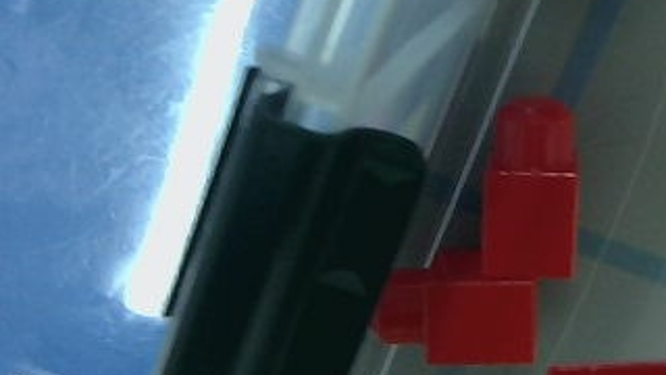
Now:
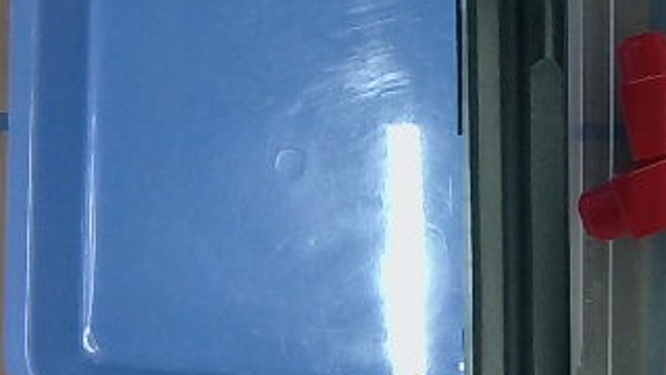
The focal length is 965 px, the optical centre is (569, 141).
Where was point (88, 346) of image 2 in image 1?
out of view
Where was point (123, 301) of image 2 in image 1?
out of view
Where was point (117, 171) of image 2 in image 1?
out of view
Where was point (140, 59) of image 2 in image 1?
out of view
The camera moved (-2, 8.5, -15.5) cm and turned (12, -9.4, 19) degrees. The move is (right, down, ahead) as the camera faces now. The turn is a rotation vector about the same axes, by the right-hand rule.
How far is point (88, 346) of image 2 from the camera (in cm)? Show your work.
In image 1: out of view, so can't triangulate
Estimated depth ≈ 50.6 cm
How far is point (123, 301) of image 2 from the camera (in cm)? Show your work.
In image 1: out of view, so can't triangulate
Estimated depth ≈ 50.5 cm
